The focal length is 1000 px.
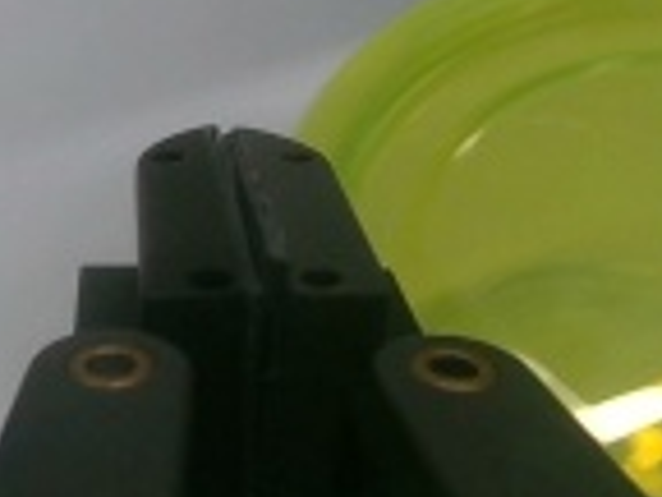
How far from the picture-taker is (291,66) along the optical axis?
0.224 meters

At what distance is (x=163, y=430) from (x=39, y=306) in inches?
4.81

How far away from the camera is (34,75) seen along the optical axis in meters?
0.218

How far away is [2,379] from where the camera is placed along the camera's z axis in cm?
17.6

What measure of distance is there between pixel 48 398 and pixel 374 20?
17.6 centimetres

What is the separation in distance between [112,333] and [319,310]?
0.058ft

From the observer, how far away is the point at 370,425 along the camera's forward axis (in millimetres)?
81

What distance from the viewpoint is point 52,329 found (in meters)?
0.183

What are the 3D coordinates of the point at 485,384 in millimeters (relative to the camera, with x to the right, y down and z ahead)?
(12, 11, 81)

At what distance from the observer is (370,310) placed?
87mm

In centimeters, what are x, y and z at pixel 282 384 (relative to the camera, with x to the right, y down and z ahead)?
(-0.4, 1.2, 8.6)

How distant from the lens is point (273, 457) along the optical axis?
8.8 centimetres

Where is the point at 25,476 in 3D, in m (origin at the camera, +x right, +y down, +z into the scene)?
(-0.020, 0.015, 0.064)

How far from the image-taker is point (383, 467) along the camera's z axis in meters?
0.079

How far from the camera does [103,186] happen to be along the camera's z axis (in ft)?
0.664

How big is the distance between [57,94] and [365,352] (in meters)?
0.149
